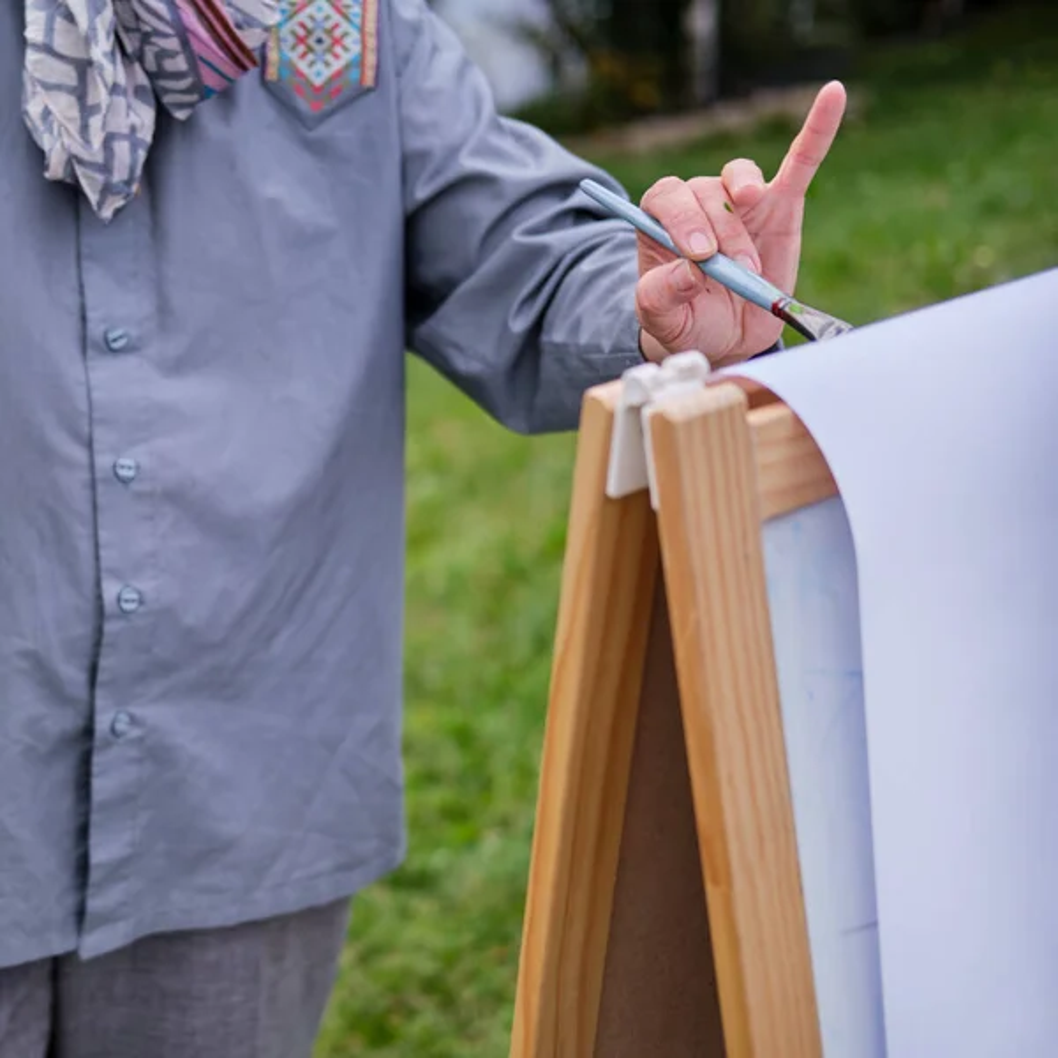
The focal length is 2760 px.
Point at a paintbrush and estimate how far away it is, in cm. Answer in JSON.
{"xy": [725, 272], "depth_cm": 146.7}
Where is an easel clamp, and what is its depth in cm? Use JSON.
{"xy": [640, 415], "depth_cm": 127.2}
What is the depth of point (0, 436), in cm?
164.7
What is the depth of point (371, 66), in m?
1.728
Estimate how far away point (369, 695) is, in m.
1.851
